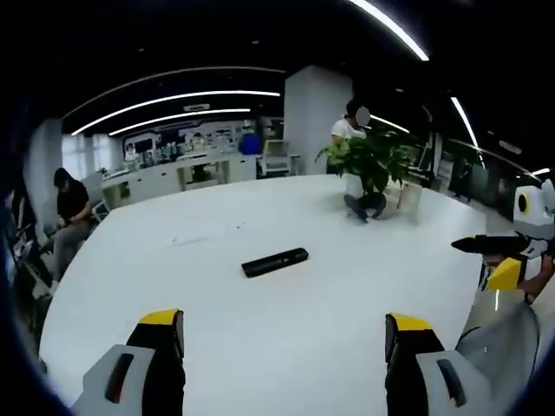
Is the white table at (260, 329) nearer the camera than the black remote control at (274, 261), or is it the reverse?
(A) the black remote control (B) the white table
B
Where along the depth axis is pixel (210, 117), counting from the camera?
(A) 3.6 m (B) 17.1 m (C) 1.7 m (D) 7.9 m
A
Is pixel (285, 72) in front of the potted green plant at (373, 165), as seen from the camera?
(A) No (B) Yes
A
